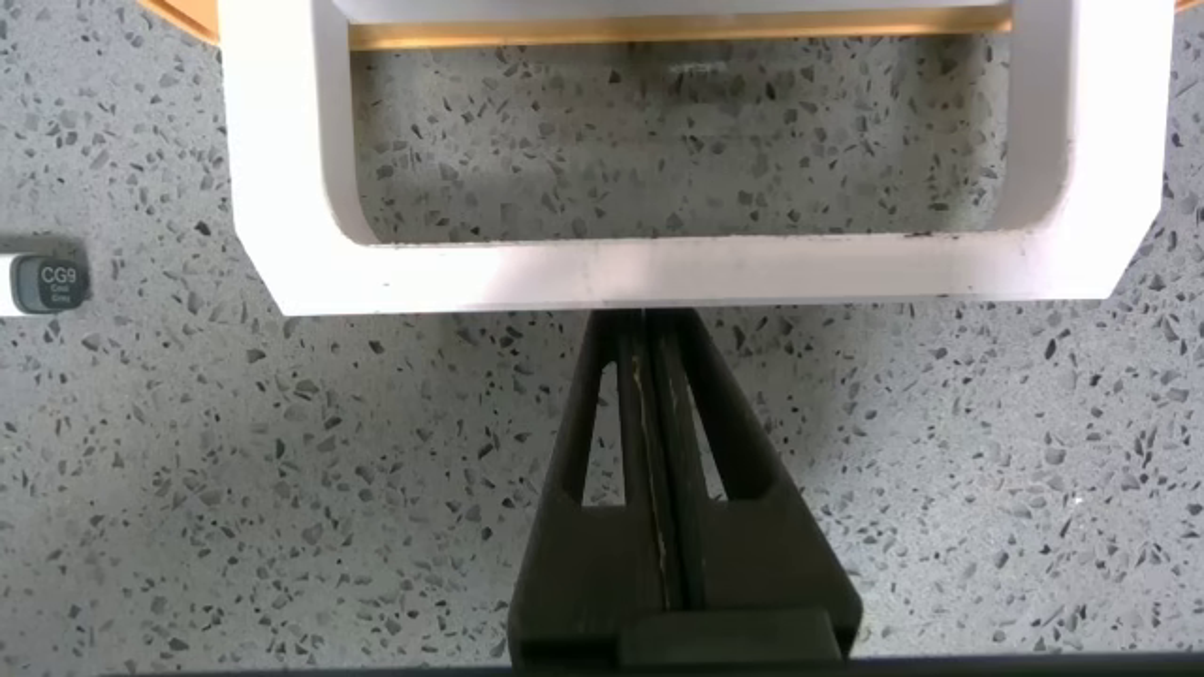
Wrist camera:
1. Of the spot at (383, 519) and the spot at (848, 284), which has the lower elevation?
The spot at (383, 519) is lower.
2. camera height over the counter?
It's 136 millimetres up.
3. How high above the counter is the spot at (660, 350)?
It's 37 millimetres up.
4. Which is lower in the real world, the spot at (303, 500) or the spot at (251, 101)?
It's the spot at (303, 500).
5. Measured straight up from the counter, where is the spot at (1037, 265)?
It's 42 millimetres up.
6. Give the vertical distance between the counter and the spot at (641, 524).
Its height is 61 millimetres.
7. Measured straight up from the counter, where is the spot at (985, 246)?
Its height is 41 millimetres.
